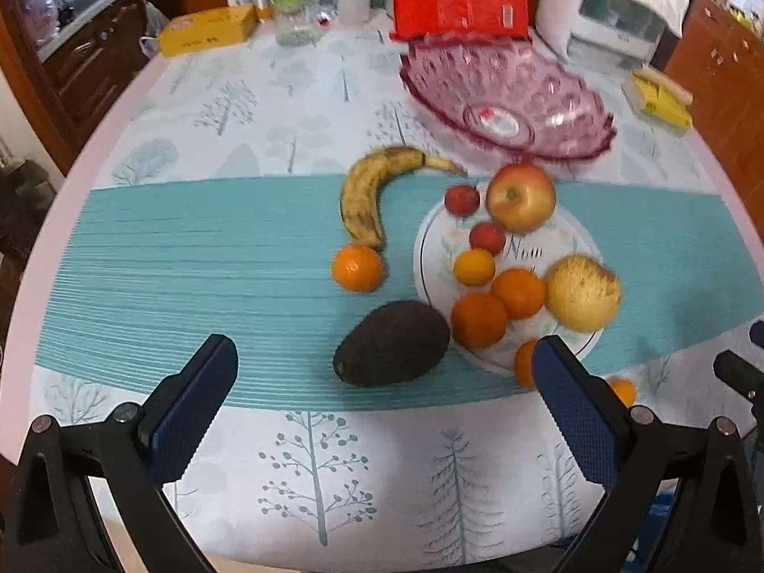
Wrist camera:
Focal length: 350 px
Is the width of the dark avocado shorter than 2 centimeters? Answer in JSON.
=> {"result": false}
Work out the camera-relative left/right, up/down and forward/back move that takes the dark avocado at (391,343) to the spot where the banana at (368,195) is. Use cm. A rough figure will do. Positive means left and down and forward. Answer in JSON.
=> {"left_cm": 2, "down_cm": -11, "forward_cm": 9}
